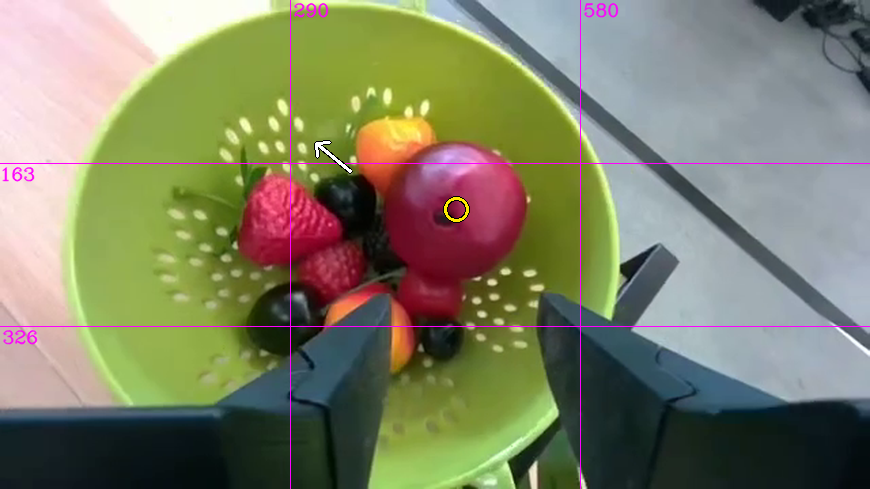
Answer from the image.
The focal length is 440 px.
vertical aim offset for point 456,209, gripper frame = 1.9 cm up.
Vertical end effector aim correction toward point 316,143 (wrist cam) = Up.
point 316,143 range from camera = 17.2 cm.
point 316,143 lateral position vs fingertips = 5.5 cm to the left.
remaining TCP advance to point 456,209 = 3.3 cm.
